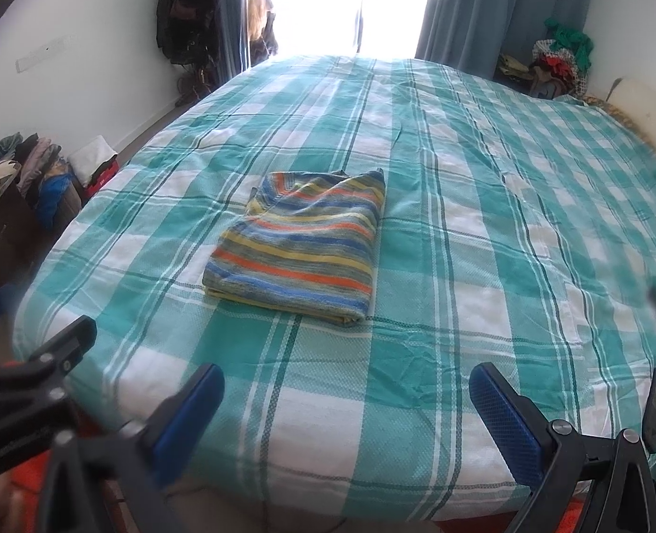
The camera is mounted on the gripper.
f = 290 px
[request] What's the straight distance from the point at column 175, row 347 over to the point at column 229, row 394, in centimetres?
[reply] Straight line: 8.4 cm.
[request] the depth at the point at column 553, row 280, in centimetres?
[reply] Estimated at 35.5 cm.
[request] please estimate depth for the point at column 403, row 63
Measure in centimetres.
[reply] It's 116.4 cm away.
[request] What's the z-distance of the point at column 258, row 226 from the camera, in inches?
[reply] Somewhere near 14.6 in.
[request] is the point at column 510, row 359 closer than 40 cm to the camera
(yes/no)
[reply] Yes
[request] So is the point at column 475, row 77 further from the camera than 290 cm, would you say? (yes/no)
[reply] No
